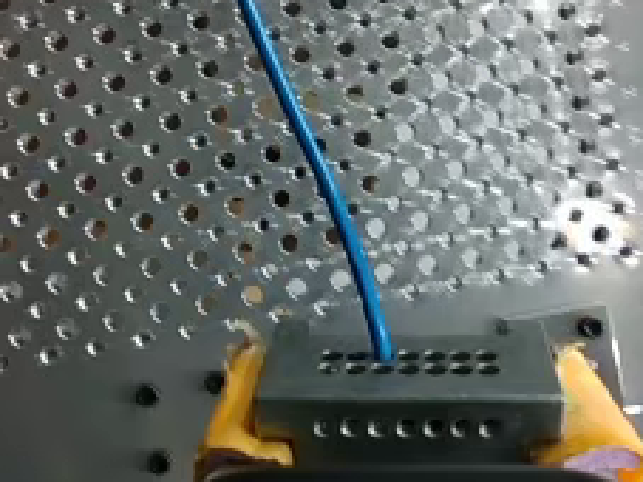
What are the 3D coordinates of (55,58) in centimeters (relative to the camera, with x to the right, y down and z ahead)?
(-11.2, -7.7, 37.5)

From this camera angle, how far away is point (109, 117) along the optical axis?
0.38 metres

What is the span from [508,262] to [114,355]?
0.18 metres

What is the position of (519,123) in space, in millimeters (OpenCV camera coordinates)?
(89, -53, 377)

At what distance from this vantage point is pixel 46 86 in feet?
1.23

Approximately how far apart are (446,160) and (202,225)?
0.11m

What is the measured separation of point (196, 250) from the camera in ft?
1.24

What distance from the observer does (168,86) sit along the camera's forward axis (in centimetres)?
37.5

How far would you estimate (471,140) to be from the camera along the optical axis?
378mm

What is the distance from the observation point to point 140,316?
1.243 ft

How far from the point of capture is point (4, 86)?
1.231 feet

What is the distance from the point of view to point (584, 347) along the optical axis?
14.71 inches

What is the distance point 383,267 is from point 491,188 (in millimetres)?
60

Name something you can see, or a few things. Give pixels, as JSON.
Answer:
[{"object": "grey connector block", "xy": [406, 381]}, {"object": "blue cable", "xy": [293, 114]}]

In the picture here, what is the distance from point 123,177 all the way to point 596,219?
210mm
